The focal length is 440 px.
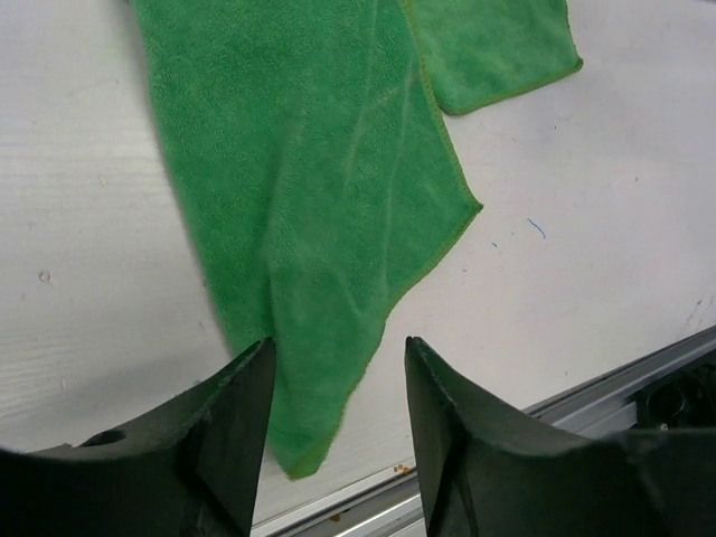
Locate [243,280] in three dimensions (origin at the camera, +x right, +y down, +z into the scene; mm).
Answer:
(-61, 4, 217)

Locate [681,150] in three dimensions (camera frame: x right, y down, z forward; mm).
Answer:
(305, -117, 415)

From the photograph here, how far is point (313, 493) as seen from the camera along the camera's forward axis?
9.70 inches

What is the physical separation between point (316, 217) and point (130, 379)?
0.12 meters

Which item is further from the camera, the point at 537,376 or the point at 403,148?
the point at 537,376

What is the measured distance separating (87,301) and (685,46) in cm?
53.0

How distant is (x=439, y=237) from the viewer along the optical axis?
272 millimetres

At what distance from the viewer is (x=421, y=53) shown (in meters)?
0.26

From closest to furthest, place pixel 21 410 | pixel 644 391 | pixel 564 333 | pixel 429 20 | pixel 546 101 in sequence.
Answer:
pixel 21 410 < pixel 429 20 < pixel 546 101 < pixel 564 333 < pixel 644 391

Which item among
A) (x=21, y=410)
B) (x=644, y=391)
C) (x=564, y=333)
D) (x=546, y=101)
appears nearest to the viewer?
(x=21, y=410)

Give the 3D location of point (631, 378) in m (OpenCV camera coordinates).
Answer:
(0.241, 0.096, 0.391)

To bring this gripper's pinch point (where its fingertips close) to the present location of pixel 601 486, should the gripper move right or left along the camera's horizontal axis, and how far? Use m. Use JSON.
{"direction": "right", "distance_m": 0.028}

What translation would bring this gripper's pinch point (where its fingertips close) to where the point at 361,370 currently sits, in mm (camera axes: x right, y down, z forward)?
(6, 32, 103)

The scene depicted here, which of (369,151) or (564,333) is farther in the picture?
(564,333)

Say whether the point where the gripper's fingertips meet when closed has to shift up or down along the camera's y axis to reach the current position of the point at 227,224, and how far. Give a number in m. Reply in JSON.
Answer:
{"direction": "up", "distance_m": 0.047}

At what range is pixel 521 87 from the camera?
1.005ft

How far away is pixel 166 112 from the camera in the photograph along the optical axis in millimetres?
195

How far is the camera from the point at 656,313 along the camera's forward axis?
1.337ft

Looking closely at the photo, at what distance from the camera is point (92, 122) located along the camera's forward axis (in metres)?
0.19

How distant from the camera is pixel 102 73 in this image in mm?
187

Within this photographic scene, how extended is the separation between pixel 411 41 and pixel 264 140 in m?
0.11

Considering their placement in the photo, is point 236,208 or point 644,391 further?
point 644,391

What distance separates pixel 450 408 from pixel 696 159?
1.593ft

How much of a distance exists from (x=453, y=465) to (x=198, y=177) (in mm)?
175

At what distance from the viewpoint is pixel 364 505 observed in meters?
0.26

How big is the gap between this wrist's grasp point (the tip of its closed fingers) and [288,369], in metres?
0.09

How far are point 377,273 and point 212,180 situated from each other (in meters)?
0.10
